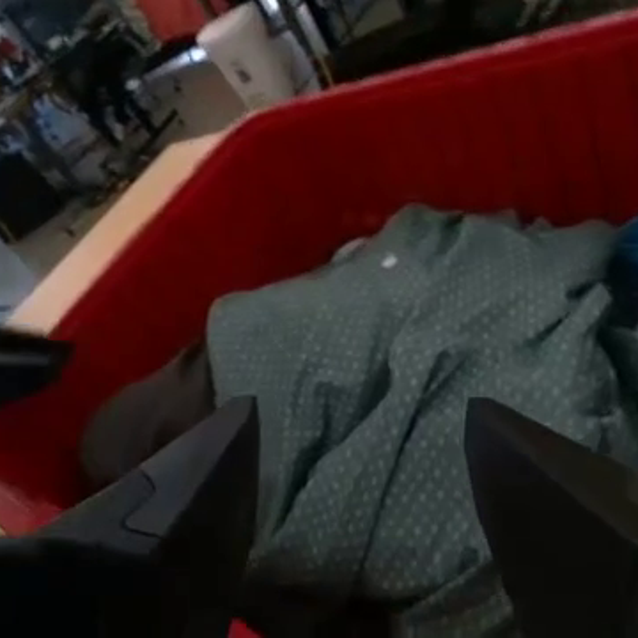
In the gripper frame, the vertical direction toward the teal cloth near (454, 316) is down.
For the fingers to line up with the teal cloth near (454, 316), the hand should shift 8 cm to the right.
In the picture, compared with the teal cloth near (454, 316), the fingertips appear lower.
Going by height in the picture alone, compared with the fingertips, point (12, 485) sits lower.
